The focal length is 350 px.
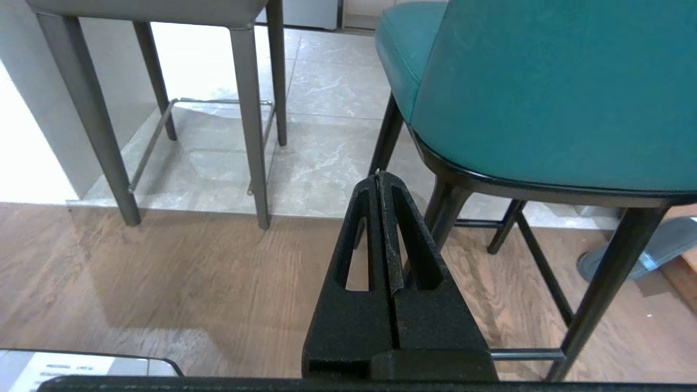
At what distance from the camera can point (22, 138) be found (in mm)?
831

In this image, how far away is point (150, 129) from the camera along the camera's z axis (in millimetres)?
1272

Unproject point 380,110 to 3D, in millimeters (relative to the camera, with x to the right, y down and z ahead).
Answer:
(129, -382, 1544)

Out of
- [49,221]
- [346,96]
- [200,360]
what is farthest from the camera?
[346,96]

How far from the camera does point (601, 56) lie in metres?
0.239

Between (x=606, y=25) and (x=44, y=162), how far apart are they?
115.4 cm

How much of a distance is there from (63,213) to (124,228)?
0.605 ft

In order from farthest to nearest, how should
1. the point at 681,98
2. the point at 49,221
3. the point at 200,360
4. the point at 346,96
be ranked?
the point at 346,96, the point at 49,221, the point at 200,360, the point at 681,98

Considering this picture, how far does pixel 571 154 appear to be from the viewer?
304mm

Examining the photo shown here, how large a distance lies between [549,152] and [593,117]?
4.2 centimetres

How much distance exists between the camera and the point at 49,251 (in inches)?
33.16

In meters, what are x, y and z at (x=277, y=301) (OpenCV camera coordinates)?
(-0.170, 0.243, 0.811)

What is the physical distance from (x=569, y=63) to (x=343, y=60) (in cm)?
180.9

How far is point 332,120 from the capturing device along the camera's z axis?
143.8 centimetres

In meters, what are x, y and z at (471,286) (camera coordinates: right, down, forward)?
(0.309, 0.229, 0.894)

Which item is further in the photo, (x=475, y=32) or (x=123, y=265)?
(x=123, y=265)

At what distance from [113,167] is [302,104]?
0.860 metres

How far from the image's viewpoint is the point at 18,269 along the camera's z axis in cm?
80.1

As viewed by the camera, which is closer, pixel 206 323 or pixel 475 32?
pixel 475 32

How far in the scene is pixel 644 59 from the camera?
236 millimetres

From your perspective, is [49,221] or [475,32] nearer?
[475,32]

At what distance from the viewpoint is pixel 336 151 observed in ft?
4.181

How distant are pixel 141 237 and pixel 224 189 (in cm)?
26.2
